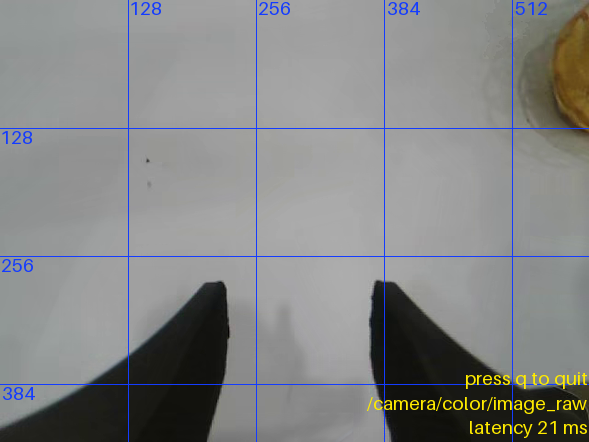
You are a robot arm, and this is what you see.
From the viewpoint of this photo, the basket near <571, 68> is 329 mm away.
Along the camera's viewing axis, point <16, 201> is 337 mm out.
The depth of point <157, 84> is 360 mm.
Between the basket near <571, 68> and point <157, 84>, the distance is 295 mm.
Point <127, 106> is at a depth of 355 mm.
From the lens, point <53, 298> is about 320 mm away.
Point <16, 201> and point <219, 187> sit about 142 mm from each other.
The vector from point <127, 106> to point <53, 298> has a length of 145 mm.
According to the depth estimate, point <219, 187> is 341 mm from the camera.
